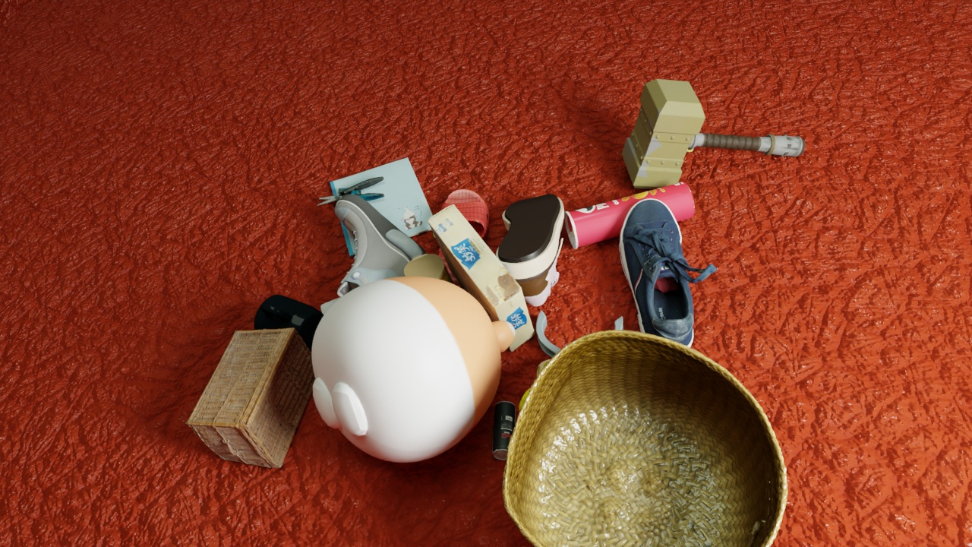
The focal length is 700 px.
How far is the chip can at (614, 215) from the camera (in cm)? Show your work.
Edge pixels: (565, 230), (693, 197)
Physical span parallel to the image plane: about 23.7 cm
Span in the image = sqrt((693 - 565)^2 + (230 - 197)^2) = 132 px
Depth = focal length * physical span / span in the image = 700 * 23.7 / 132 = 125.7 cm
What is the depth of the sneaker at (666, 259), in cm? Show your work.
Edge pixels: (661, 200), (661, 336)
Physical span parallel to the image plane: about 21.6 cm
Span in the image = 336 - 200 = 136 px
Depth = focal length * physical span / span in the image = 700 * 21.6 / 136 = 111.2 cm
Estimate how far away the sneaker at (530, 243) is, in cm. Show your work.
Edge pixels: (547, 194), (535, 306)
Physical span parallel to the image plane: about 19.9 cm
Span in the image = sqrt((547 - 535)^2 + (306 - 194)^2) = 113 px
Depth = focal length * physical span / span in the image = 700 * 19.9 / 113 = 123.3 cm
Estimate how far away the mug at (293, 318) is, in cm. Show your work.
Edge pixels: (258, 308), (315, 329)
Physical span parallel to the image plane: about 10.3 cm
Span in the image = sqrt((315 - 258)^2 + (329 - 308)^2) = 61 px
Depth = focal length * physical span / span in the image = 700 * 10.3 / 61 = 118.2 cm
